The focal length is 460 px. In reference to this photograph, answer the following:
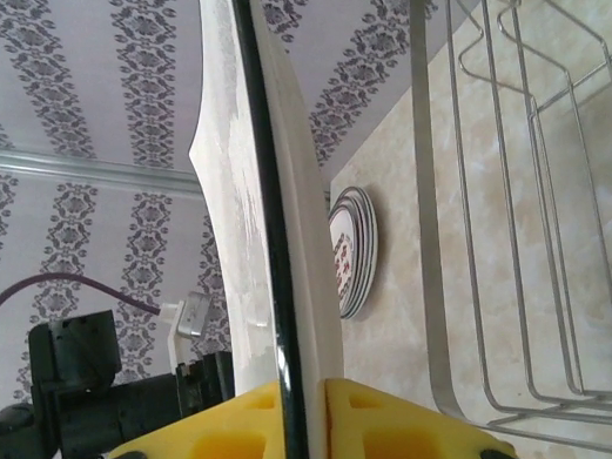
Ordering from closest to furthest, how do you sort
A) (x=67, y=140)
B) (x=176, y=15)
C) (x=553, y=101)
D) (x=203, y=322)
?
(x=553, y=101), (x=203, y=322), (x=176, y=15), (x=67, y=140)

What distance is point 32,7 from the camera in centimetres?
50.3

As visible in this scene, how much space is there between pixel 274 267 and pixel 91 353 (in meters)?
0.398

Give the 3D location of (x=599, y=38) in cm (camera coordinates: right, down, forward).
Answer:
(20.3, -13.2, 31.5)

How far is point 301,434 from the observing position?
63 millimetres

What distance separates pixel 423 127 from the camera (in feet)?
1.085

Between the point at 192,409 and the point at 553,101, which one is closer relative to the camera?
the point at 553,101

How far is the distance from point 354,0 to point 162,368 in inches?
25.79

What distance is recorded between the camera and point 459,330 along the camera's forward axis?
0.443m

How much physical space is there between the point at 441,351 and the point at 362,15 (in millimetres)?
377

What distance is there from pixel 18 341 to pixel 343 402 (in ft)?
2.774

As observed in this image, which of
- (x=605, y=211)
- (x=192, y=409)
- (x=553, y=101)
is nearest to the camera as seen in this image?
(x=605, y=211)

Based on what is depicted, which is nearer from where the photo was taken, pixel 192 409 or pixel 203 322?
pixel 192 409

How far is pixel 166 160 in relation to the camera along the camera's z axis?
83.9cm

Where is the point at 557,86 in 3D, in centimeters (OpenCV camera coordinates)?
(19.4, -11.0, 35.3)

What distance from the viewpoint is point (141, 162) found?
0.850 meters

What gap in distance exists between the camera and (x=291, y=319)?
0.219 ft

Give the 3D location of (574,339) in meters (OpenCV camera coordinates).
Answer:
(0.183, 0.075, 0.312)

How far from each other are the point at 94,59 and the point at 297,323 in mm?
626

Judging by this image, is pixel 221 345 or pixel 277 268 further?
pixel 221 345

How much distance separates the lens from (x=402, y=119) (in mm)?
622

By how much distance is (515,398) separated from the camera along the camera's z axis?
0.362 meters

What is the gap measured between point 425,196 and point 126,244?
0.673 meters
